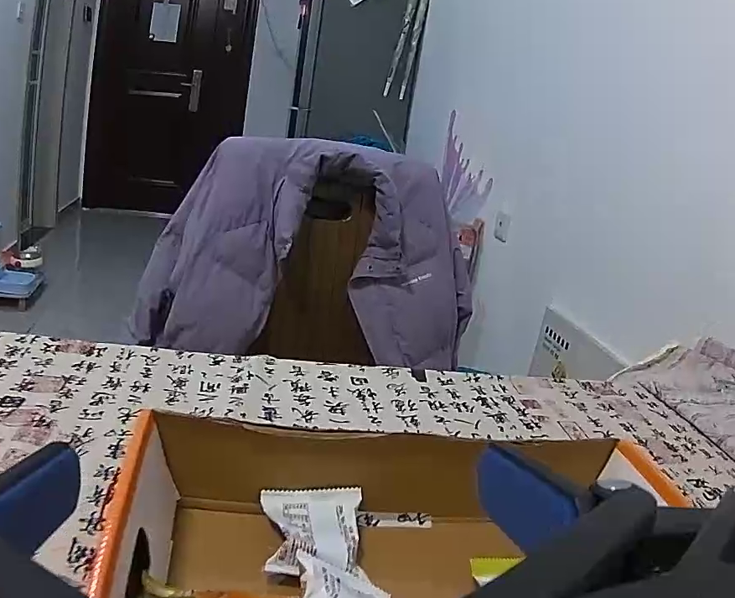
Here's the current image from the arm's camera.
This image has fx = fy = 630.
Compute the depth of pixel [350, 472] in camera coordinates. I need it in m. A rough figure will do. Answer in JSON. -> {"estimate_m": 0.4}
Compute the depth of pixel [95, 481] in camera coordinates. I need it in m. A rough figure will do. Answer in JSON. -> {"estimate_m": 0.4}
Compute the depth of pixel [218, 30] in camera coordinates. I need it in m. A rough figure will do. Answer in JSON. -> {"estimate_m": 4.2}
